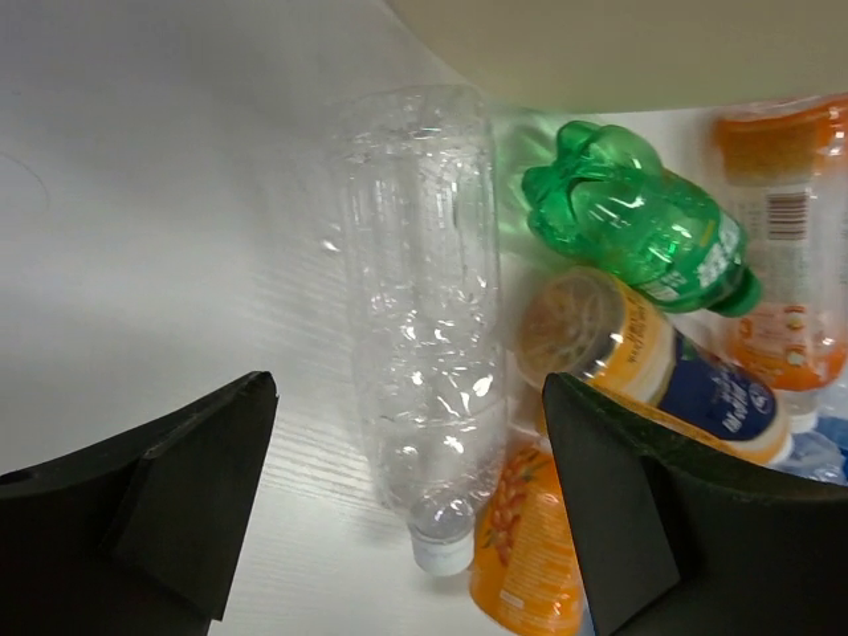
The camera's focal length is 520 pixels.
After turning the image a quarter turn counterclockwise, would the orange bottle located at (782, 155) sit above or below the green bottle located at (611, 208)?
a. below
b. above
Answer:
b
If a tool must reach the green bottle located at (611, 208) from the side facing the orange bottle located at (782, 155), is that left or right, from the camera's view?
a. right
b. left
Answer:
a
